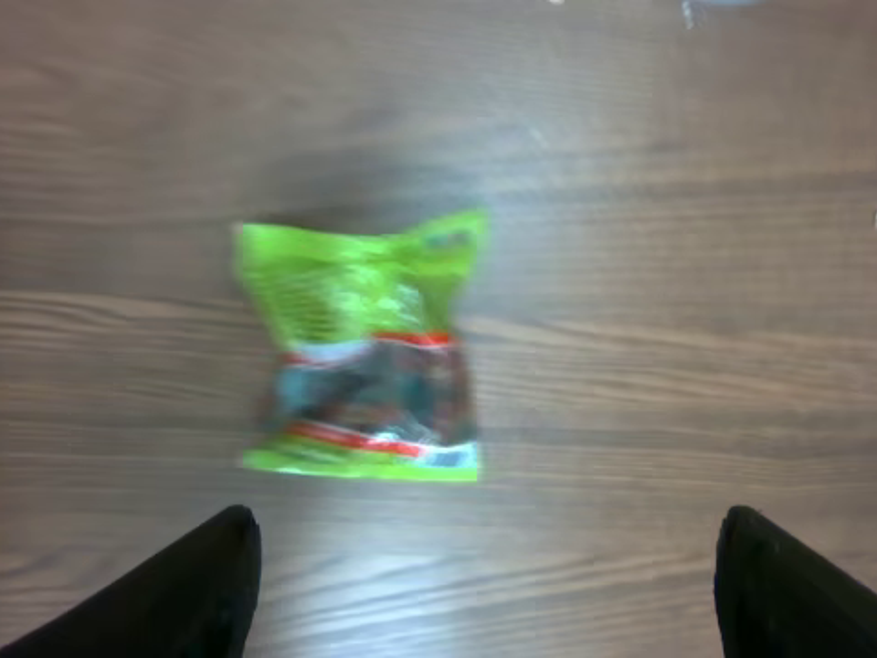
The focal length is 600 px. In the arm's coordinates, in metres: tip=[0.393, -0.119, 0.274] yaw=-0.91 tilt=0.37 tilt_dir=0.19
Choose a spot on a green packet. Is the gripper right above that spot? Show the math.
Green packet: at (353, 293)
Where the gripper would land: (402, 335)
Gap right in the picture ≈ -0.026 m
Gap up in the picture ≈ 0.024 m
Picture right, in the arm's axes = (cos(yaw), sin(yaw)) = (cos(-0.91), sin(-0.91)) = (0.614, -0.790)
Picture up, in the arm's axes = (-sin(yaw), cos(yaw)) = (0.790, 0.614)
Move = gap right × picture right + gap up × picture up = -0.026 × (0.614, -0.790) + 0.024 × (0.790, 0.614) = (0.003, 0.035) m
New position = tip + move = (0.393, -0.119) + (0.003, 0.035) = (0.396, -0.084) m
Distance to move = √(0.003² + 0.035²) = 0.035 m
Lined up (within 0.02 m)? 0.035 ≥ 0.02, so no
